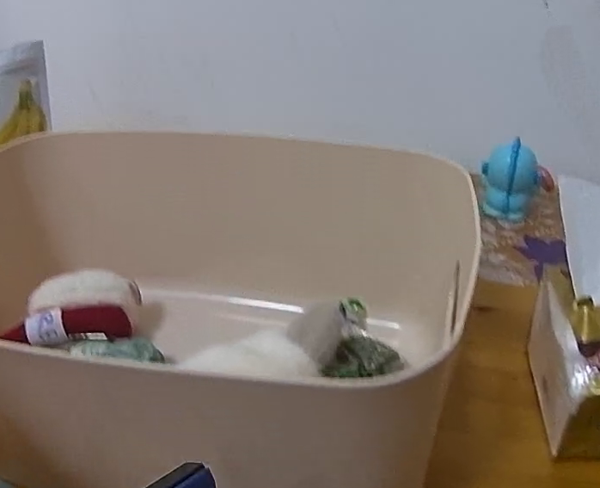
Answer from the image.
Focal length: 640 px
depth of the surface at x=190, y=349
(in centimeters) 38.6cm.
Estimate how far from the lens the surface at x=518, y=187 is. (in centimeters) 50.9cm.
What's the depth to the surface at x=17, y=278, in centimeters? 40.2cm.
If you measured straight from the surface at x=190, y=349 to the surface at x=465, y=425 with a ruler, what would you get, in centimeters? 17.0cm.
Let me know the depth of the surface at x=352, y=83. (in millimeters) 617mm.
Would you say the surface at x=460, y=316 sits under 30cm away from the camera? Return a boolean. True
